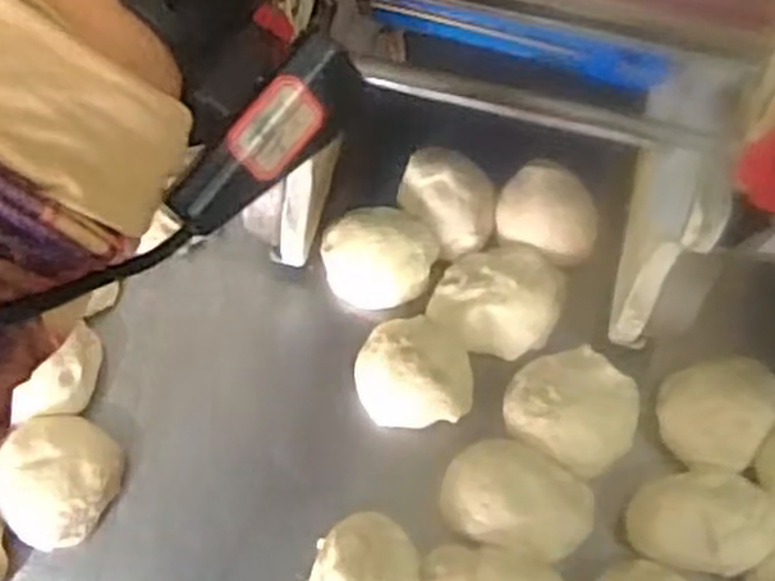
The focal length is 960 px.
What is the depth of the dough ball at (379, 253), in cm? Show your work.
Edge pixels: (319, 255), (439, 255)
Physical size ≈ 7.8 cm
Size in the image = 439 − 319 = 120 px
Depth = focal length × physical size / size in the image = 960 × 7.8 / 120 = 62.4 cm
